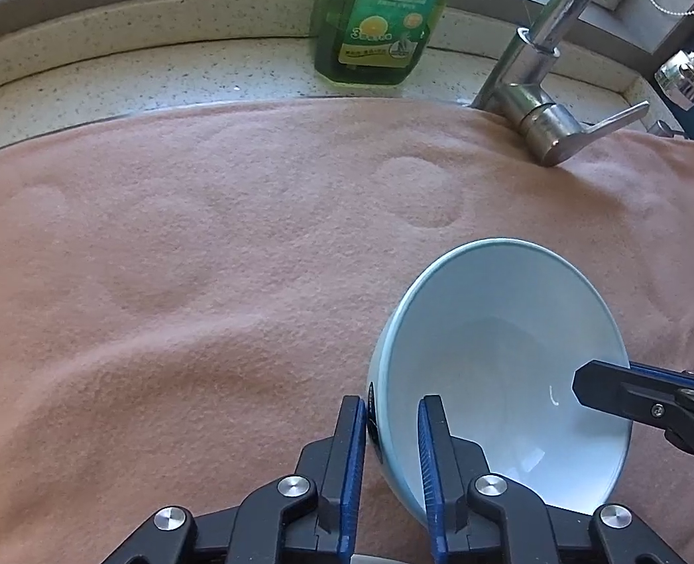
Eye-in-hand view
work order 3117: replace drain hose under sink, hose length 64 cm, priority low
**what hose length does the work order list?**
the work order lists a hose length of 64 cm.

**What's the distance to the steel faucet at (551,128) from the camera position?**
approximately 23.3 cm

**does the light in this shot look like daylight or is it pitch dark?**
looks like soft daylight

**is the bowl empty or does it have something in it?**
empty

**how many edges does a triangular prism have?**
nine edges

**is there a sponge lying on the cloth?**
no, there's no sponge on the cloth.

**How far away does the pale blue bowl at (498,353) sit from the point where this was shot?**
approximately 14.8 cm

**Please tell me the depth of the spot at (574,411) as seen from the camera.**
approximately 13.9 cm

